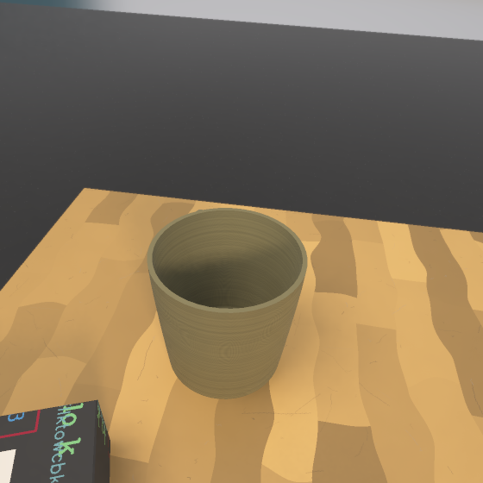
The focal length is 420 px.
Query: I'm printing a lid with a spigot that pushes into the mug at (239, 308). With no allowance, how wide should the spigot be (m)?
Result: 0.086
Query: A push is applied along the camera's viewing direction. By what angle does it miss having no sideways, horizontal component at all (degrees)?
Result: 51
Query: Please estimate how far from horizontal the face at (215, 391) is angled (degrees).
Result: 84
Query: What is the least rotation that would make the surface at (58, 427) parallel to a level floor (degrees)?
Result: 0
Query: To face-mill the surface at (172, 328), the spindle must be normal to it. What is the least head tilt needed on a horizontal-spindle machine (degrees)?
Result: 4
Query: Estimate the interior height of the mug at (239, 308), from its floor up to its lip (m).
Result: 0.085
